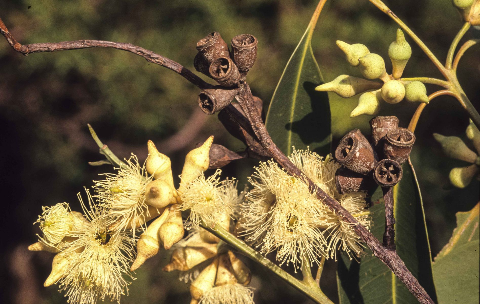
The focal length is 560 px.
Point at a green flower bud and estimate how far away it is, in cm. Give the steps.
Pixel: (348, 86)
Opposite edges: (315, 88), (381, 84)
Apparent size = sqrt((381 - 315)^2 + (88 - 84)^2) = 66 px
Real size: about 1.7 cm
Depth = focal length * real size / apparent size = 560 * 1.7 / 66 = 14.4 cm
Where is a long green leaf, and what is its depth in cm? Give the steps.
Pixel: (408, 248)
Opposite edges: (368, 303), (414, 172)
Apparent size = sqrt((414 - 368)^2 + (303 - 172)^2) = 139 px
Real size: about 3.8 cm
Depth = focal length * real size / apparent size = 560 * 3.8 / 139 = 15.3 cm
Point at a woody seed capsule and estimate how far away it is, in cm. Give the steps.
Pixel: (356, 152)
Opposite edges: (344, 136), (369, 172)
Apparent size = sqrt((369 - 344)^2 + (172 - 136)^2) = 44 px
Real size: about 1.0 cm
Depth = focal length * real size / apparent size = 560 * 1.0 / 44 = 12.7 cm
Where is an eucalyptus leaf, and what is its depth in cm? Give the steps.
Pixel: (300, 102)
Opposite edges: (298, 147), (317, 7)
Apparent size = sqrt((317 - 298)^2 + (147 - 7)^2) = 141 px
Real size: about 4.3 cm
Depth = focal length * real size / apparent size = 560 * 4.3 / 141 = 17.1 cm
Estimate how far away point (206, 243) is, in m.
0.168
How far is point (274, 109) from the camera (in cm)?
17.1
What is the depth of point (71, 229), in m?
0.148
